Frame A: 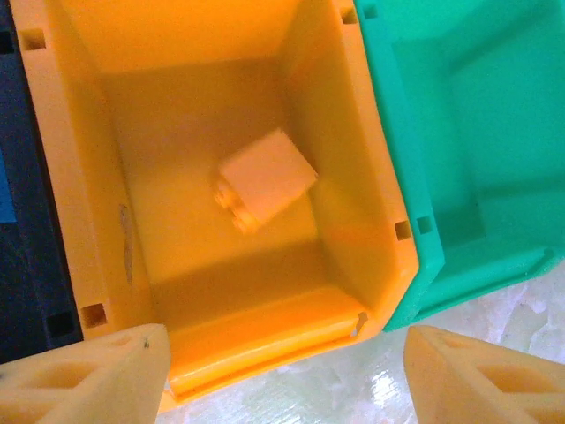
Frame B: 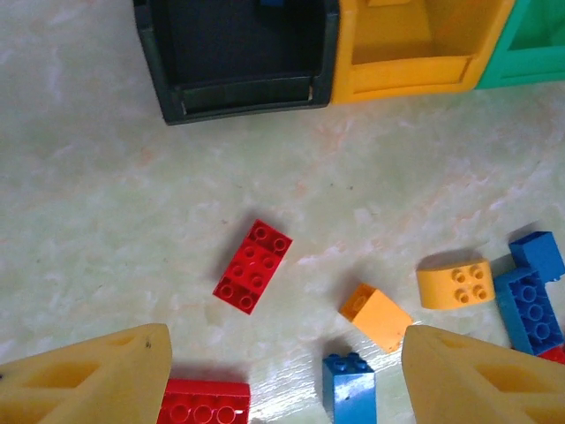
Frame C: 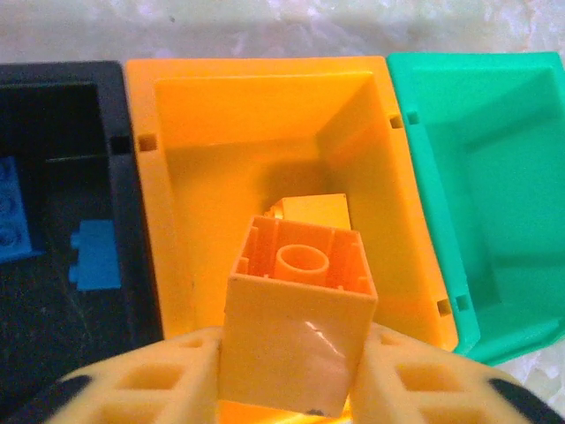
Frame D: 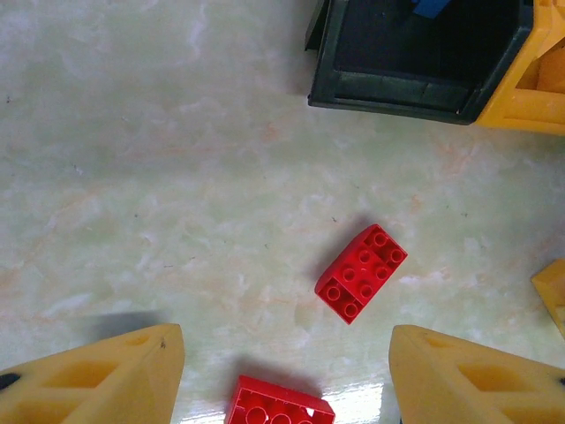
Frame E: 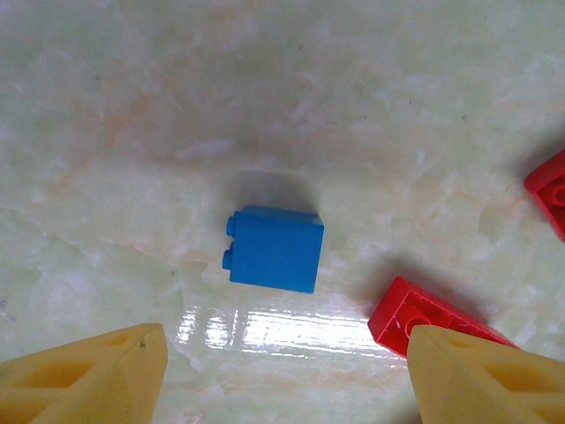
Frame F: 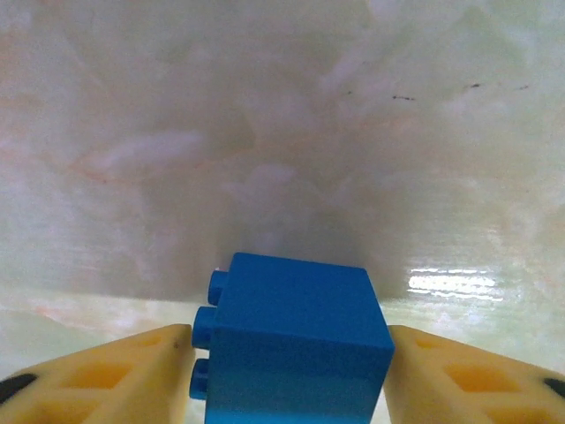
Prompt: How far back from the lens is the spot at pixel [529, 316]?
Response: 105 millimeters

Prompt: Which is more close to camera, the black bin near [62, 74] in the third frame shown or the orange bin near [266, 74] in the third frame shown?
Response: The black bin

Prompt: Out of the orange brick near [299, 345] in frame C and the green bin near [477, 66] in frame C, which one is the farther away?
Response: The green bin

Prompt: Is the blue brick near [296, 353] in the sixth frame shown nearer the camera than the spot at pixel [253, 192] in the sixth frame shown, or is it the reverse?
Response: The blue brick near [296, 353] in the sixth frame shown

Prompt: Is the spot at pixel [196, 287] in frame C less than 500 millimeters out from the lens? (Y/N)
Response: Y

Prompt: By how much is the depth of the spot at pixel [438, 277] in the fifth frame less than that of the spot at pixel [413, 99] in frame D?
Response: 46 millimeters

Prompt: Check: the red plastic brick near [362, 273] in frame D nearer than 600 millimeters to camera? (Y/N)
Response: Y

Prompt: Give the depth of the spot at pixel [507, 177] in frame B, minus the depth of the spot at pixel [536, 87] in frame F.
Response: 226 millimeters

